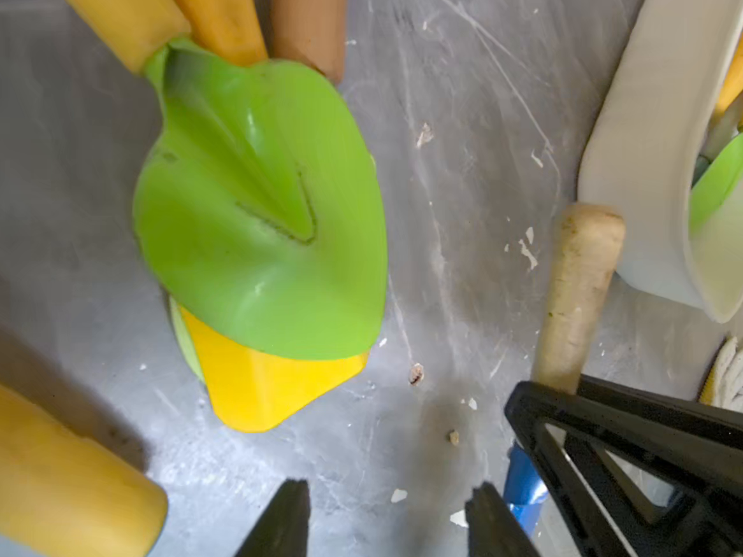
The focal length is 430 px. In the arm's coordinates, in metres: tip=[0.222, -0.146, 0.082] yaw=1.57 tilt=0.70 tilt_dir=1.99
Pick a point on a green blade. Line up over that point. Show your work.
Green blade: at (268, 213)
Where the gripper would land: (263, 392)
Offset right in the image ~ -0.004 m
Offset up in the image ~ 0.058 m
Image right, in the arm's axes = (cos(yaw), sin(yaw)) = (cos(1.57), sin(1.57)) = (0.001, 1.000)
Image up, in the arm's axes = (-sin(yaw), cos(yaw)) = (-1.000, 0.001)
Move = offset right * image right + offset up * image up = -0.004 * (0.001, 1.000) + 0.058 * (-1.000, 0.001) = (-0.058, -0.004) m
Target = tip + move = (0.222, -0.146) + (-0.058, -0.004) = (0.164, -0.150) m
Length of the move = sqrt((-0.058)**2 + (-0.004)**2) = 0.058 m
Already lined up (within 0.02 m)? 0.058 >= 0.02, so no
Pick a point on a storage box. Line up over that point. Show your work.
Storage box: at (678, 112)
Where the gripper would land: (263, 392)
Offset right in the image ~ 0.205 m
Offset up in the image ~ 0.094 m
Image right, in the arm's axes = (cos(yaw), sin(yaw)) = (cos(1.57), sin(1.57)) = (0.001, 1.000)
Image up, in the arm's axes = (-sin(yaw), cos(yaw)) = (-1.000, 0.001)
Move = offset right * image right + offset up * image up = 0.205 * (0.001, 1.000) + 0.094 * (-1.000, 0.001) = (-0.094, 0.205) m
Target = tip + move = (0.222, -0.146) + (-0.094, 0.205) = (0.128, 0.059) m
Length of the move = sqrt((-0.094)**2 + 0.205**2) = 0.226 m
Already lined up (within 0.02 m)? 0.226 >= 0.02, so no
